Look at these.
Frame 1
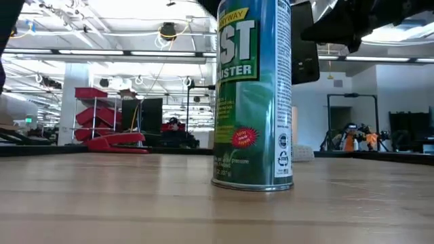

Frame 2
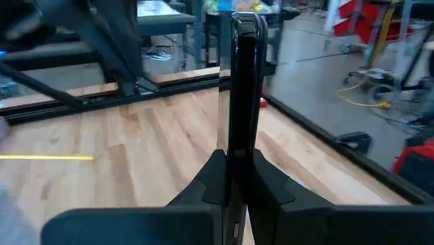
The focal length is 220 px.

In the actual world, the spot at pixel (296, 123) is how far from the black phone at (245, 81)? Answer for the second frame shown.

Best guess: 56.4 centimeters.

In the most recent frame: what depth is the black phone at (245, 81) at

About 7.5 centimeters.

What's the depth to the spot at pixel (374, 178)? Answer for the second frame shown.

Its depth is about 42.7 centimeters.

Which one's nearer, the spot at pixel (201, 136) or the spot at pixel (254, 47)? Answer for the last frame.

Closer: the spot at pixel (254, 47)

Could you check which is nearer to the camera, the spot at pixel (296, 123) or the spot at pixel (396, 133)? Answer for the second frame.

The spot at pixel (296, 123), by the look of it.

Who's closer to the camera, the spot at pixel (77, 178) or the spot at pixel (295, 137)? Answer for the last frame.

The spot at pixel (77, 178) is closer to the camera.

